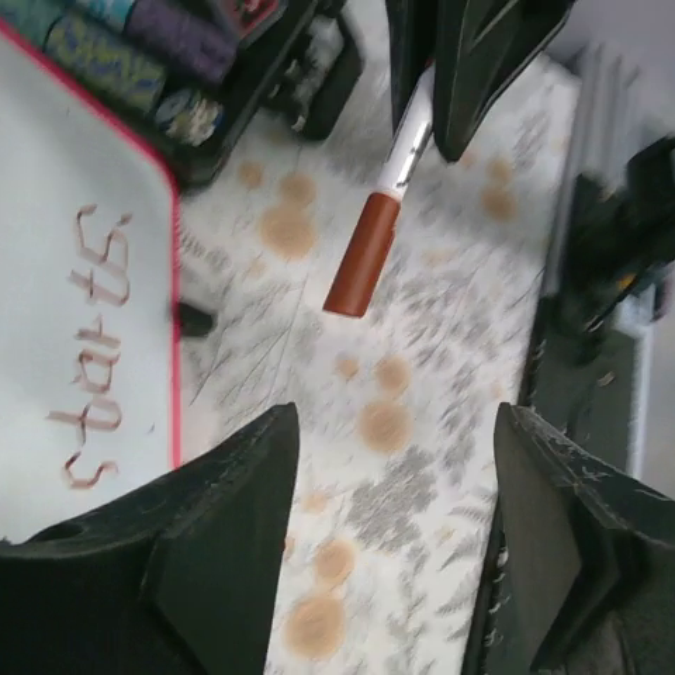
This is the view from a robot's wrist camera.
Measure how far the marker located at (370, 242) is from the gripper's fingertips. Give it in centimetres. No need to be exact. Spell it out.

six centimetres

